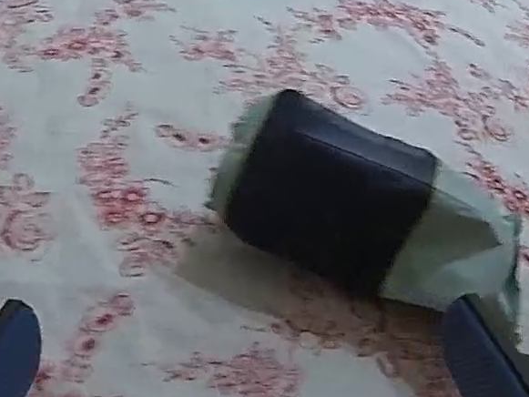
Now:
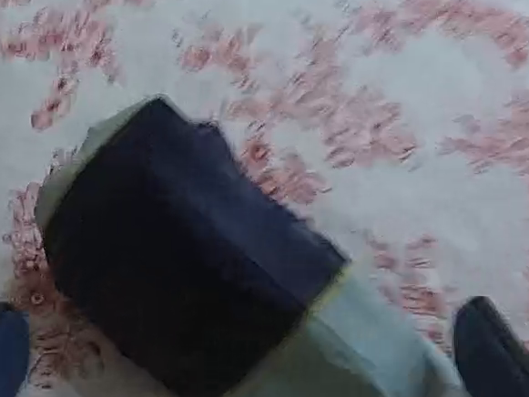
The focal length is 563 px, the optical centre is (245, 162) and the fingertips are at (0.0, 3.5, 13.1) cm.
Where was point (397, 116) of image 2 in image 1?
[347, 81]
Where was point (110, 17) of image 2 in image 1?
[120, 28]
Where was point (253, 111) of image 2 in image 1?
[245, 85]
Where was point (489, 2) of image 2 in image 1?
[402, 3]
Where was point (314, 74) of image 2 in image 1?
[282, 58]
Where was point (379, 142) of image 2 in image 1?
[338, 99]
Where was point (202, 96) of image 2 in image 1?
[206, 78]
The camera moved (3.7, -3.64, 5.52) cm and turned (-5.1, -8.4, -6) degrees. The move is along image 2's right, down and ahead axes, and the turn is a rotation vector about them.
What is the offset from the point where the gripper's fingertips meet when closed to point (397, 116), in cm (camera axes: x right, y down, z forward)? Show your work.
Match in image 1: (347, 81)
Lens distortion: small
With the camera's turn undone = (347, 81) rotated by (5.1, 8.4, 6) degrees = (449, 41)
Parallax in y = 41 − 116 = -75 px
Pixels from centre = 41 − 162 = -121 px
Depth = (focal length × move down − pixels from centre × move ahead) ÷ parallax = (563 × (-3.64) − (-121) × 5.52) ÷ (-75) = (-2049.32 − (-667.92)) ÷ (-75) = -1381.4 ÷ (-75) = 18.4 cm
Right of the camera ≈ 5.1 cm
Down from the camera ≈ -1.6 cm
Offset = (right, down, depth) − fingertips = (5.1, -1.6, 18.4) − (0.0, 3.5, 13.1) = (5.1, -5.1, 5.3) cm
Would closing now pinch that exact spot? no
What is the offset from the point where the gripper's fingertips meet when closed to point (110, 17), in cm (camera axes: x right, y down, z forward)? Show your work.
Match in image 1: (120, 28)
Lens distortion: small
With the camera's turn undone = (120, 28) rotated by (5.1, 8.4, 6) degrees = (220, -31)
Parallax in x = 220 − 110 = 110 px
Pixels from centre = 220 − 245 = -25 px
Depth = (focal length × move right − pixels from centre × move ahead) ÷ parallax = (563 × 3.7 − (-25) × 5.52) ÷ 110 = (2083.1 − (-138)) ÷ 110 = 2221.1 ÷ 110 = 20.2 cm
Right of the camera ≈ -5.1 cm
Down from the camera ≈ -5.4 cm
Offset = (right, down, depth) − fingertips = (-5.1, -5.4, 20.2) − (0.0, 3.5, 13.1) = (-5.1, -8.9, 7.1) cm
Would closing now pinch that exact spot? no
